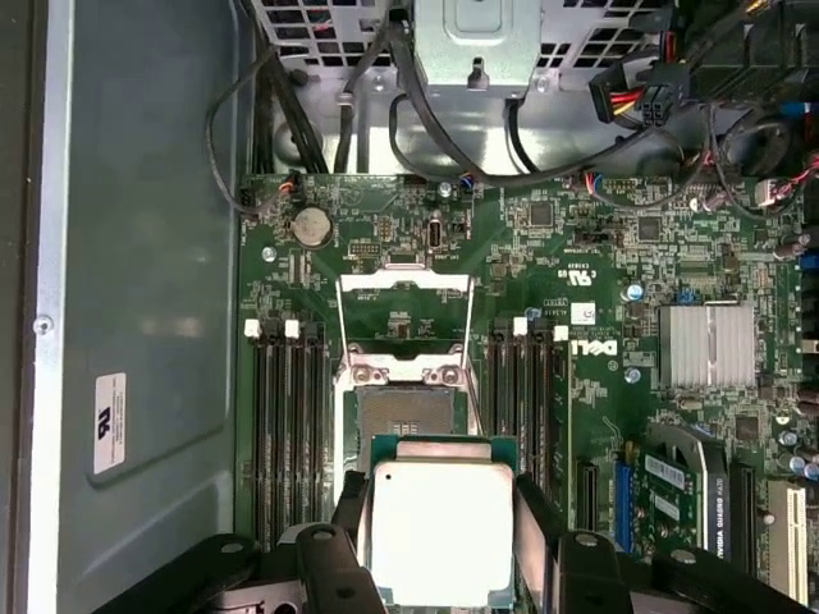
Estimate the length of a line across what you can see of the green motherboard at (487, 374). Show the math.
Physical span: about 30.1 cm
Endpoints: (237, 368), (798, 383)
Apparent span = sqrt((798 - 237)^2 + (383 - 368)^2) = 561 px
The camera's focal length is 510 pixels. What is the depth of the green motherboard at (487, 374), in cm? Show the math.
Distance = focal length * physical span / apparent span = 510 * 30.1 / 561 = 27.4 cm
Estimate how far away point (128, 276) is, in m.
0.17
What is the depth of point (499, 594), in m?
0.15
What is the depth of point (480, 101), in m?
0.29
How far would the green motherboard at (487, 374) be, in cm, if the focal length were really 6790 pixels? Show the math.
Distance = focal length * physical span / apparent span = 6790 * 30.1 / 561 = 364.3 cm
